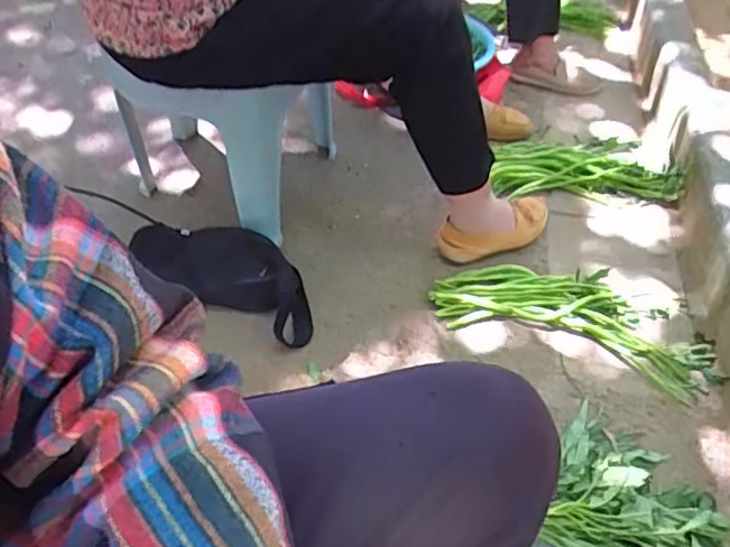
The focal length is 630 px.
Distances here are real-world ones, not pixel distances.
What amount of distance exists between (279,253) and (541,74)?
884 mm

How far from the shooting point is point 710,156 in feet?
4.024

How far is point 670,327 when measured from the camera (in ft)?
3.478

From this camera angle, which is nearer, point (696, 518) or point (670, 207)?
point (696, 518)

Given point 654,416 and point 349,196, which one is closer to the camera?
point 654,416

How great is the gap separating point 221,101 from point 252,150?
0.287 feet

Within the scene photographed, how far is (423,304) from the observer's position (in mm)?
1072

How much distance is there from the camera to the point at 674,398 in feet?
3.205

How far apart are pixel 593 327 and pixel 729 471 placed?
279 millimetres

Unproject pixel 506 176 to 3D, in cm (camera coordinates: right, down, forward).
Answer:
(28.5, -19.6, 127.7)

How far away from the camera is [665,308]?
108.7 centimetres

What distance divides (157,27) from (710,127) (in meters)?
1.112

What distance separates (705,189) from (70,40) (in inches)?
60.65

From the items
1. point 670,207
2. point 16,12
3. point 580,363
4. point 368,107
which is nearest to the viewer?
point 580,363

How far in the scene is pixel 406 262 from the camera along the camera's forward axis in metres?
1.135

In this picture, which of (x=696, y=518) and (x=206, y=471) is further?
(x=696, y=518)

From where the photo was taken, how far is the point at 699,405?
3.176 ft

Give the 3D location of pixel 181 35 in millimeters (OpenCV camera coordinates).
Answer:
(-241, -312, 828)

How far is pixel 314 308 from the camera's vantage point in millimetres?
1062

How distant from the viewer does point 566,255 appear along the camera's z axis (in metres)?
1.182

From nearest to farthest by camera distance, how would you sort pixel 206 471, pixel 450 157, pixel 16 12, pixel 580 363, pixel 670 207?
pixel 206 471 < pixel 580 363 < pixel 450 157 < pixel 670 207 < pixel 16 12

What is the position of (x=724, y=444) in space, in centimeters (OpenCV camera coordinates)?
(52.3, 24.8, 92.0)

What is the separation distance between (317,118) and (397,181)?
0.221m
